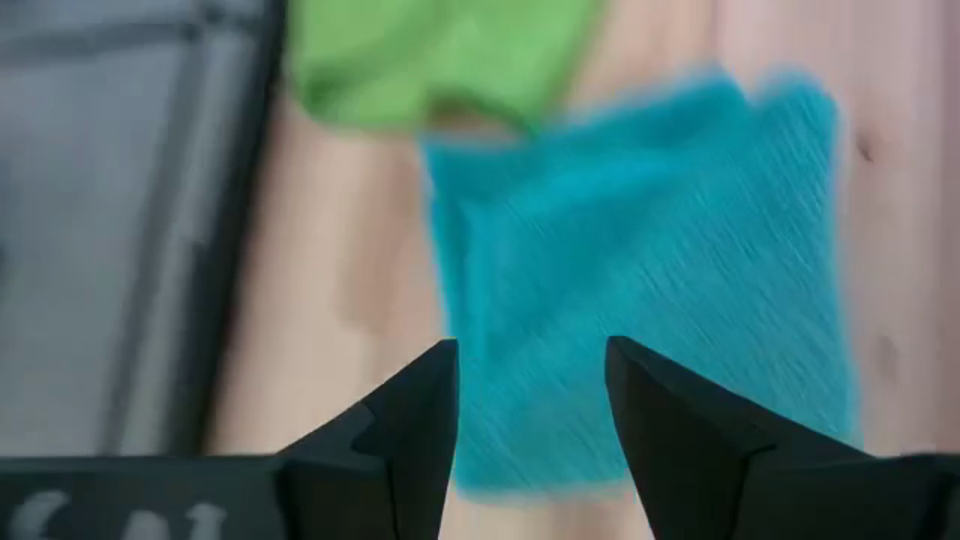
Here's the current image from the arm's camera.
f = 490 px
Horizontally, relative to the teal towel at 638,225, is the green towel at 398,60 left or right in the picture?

left

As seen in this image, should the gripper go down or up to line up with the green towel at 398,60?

up

